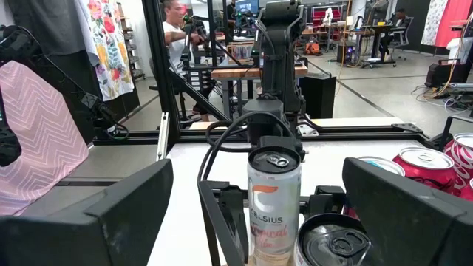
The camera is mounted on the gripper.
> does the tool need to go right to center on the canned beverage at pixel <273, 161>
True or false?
true
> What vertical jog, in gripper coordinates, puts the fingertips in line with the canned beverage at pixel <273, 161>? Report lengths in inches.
2.4 down
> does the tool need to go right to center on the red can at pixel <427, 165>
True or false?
true
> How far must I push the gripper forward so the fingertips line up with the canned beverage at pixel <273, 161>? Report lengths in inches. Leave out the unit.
5.1
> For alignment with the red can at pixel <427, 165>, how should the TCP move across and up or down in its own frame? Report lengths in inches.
8.4 right, 3.1 down
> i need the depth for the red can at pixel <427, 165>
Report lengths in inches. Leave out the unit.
10.9
